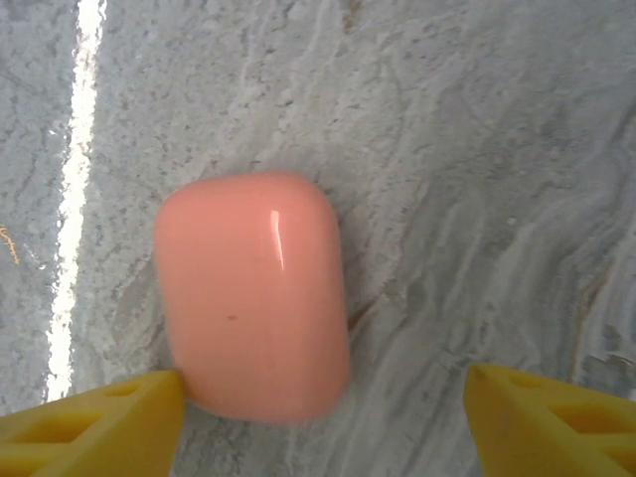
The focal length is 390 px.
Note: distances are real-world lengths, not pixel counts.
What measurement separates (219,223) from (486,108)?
82mm

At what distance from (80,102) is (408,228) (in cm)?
9.2

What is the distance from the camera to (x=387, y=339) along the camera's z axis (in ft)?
0.38

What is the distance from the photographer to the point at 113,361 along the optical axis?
0.10 meters

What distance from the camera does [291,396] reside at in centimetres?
9.3

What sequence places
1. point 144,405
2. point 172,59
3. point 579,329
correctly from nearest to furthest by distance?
point 144,405, point 172,59, point 579,329

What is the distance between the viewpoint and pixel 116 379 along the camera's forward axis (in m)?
0.11

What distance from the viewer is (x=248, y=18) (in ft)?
0.32

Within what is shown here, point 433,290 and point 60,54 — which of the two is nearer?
point 60,54

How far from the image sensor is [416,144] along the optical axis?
11.0 cm

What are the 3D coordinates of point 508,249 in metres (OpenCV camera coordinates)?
(0.058, 0.003, 0.118)

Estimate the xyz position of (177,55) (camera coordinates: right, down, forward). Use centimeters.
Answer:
(-3.6, -4.6, 9.7)

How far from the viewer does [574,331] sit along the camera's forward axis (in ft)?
0.41

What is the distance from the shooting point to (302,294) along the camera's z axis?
0.09 meters

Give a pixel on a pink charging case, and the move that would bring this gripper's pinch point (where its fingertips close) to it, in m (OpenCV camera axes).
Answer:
(253,292), offset (-0.016, -0.023, -0.003)

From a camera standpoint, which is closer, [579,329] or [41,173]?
[41,173]

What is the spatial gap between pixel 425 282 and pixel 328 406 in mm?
46

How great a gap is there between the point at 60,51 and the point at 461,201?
11.2 cm
